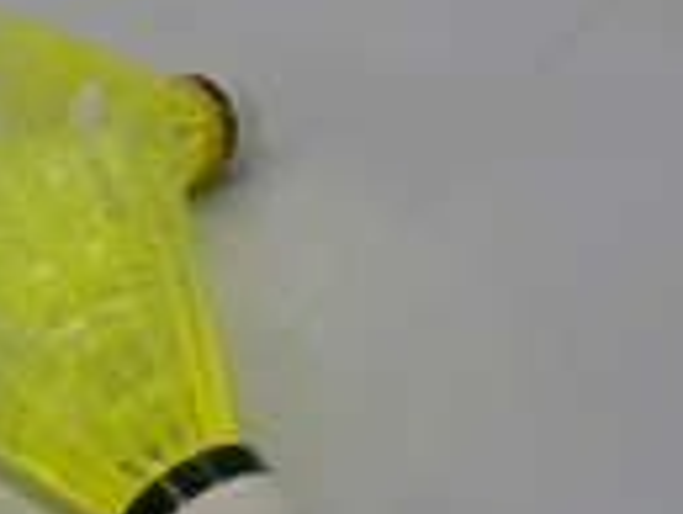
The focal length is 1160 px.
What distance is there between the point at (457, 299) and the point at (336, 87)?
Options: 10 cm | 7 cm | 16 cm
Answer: 10 cm
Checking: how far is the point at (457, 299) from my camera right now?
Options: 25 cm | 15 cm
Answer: 25 cm
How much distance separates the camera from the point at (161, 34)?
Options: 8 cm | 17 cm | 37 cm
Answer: 37 cm
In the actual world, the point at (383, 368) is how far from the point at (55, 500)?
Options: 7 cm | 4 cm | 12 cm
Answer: 7 cm
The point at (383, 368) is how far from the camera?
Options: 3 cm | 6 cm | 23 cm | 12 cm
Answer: 23 cm
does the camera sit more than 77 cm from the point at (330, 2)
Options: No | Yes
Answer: No
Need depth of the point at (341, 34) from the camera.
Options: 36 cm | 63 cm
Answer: 36 cm
